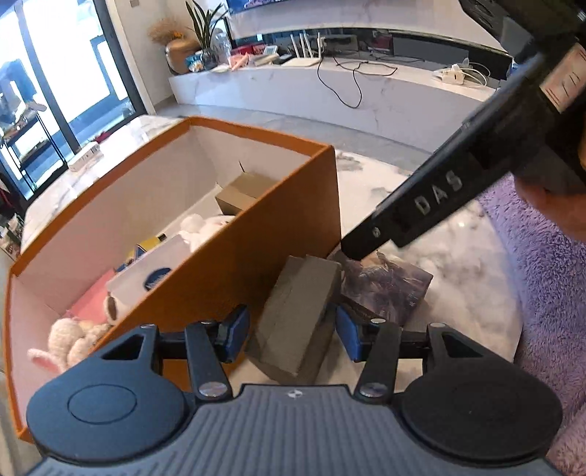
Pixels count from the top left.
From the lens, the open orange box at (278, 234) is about 18.2 centimetres away.
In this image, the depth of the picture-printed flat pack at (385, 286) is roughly 21.6 centimetres.
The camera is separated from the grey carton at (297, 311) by 15.0 centimetres.
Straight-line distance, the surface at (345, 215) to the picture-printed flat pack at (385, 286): 11.3 centimetres.
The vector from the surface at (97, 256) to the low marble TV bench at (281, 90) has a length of 140.0 centimetres.
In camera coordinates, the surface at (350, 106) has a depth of 114.3 centimetres.
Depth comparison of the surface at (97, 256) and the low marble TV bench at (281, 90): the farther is the low marble TV bench at (281, 90).
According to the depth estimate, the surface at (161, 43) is 172.2 centimetres from the camera.
